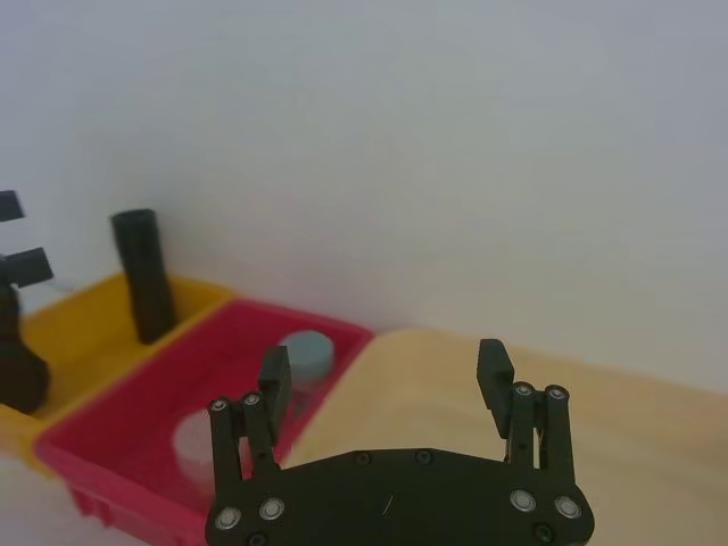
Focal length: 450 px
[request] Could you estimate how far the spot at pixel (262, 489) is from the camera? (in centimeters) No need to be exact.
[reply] Around 11 centimeters.
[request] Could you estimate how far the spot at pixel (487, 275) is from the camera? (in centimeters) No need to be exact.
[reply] Around 39 centimeters.
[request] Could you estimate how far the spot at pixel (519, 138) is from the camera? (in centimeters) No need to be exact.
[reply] Around 33 centimeters.
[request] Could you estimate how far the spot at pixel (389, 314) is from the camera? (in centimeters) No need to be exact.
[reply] Around 46 centimeters.
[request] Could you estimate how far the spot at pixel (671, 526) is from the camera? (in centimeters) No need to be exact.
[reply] Around 33 centimeters.
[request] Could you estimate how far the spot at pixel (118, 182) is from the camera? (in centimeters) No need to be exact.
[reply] Around 54 centimeters.
